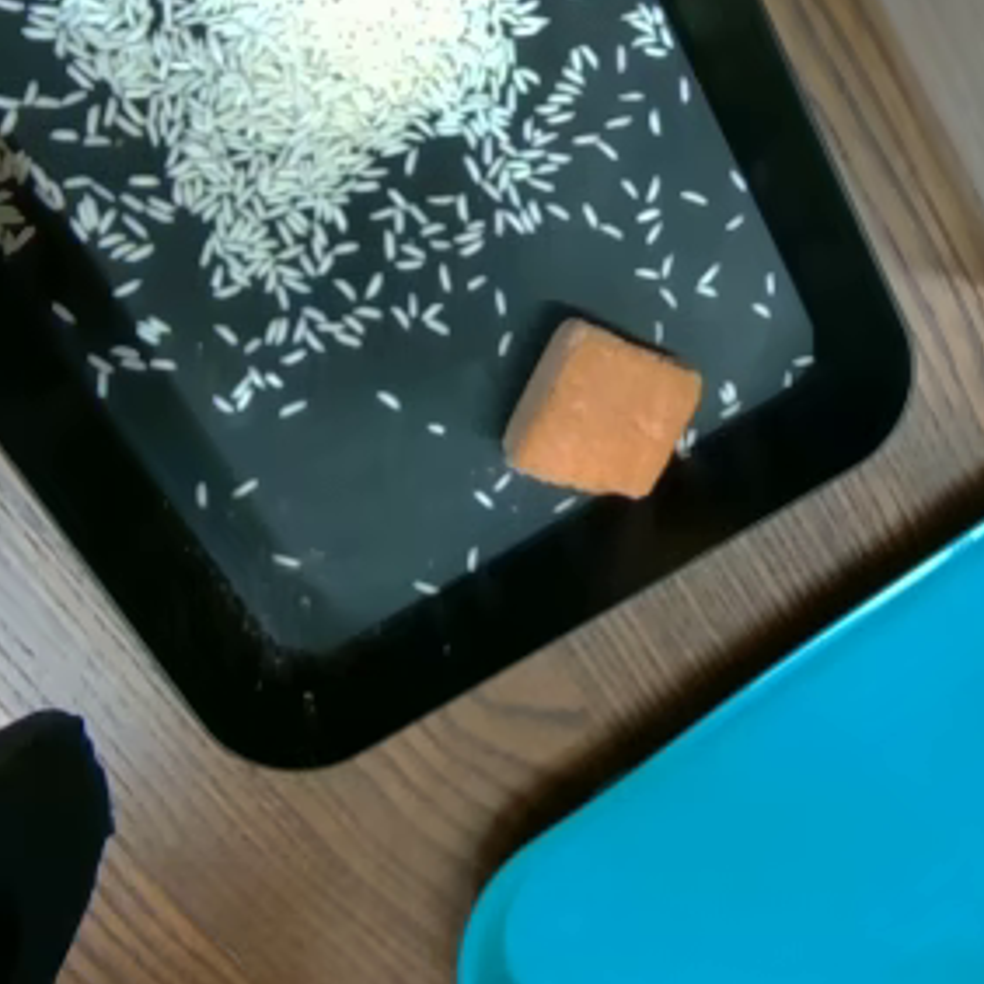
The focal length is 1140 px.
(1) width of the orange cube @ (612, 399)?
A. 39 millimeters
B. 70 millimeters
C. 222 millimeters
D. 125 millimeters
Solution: A.
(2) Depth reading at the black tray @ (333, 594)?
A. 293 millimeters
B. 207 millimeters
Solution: A.
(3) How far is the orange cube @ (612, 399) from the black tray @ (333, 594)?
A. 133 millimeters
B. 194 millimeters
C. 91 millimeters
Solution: C.
